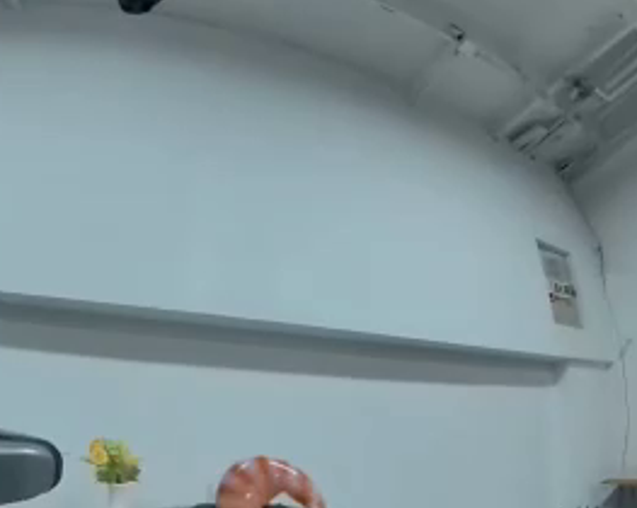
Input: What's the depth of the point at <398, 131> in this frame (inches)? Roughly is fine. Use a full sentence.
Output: From where the picture was taken, the point at <398, 131> is about 82 in away.
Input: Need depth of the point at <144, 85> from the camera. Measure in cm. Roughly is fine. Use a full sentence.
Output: The z-distance from the camera to the point at <144, 85> is 146 cm.
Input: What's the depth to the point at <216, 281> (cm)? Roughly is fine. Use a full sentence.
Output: From the lens, the point at <216, 281> is about 121 cm away.
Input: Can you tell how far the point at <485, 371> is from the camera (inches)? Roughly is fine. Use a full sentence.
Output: Measured from the camera, the point at <485, 371> is 72 in away.
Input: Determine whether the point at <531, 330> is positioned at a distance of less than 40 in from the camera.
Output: no
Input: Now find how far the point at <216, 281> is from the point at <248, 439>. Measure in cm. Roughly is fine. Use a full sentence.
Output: The segment joining the point at <248, 439> and the point at <216, 281> has a length of 58 cm.
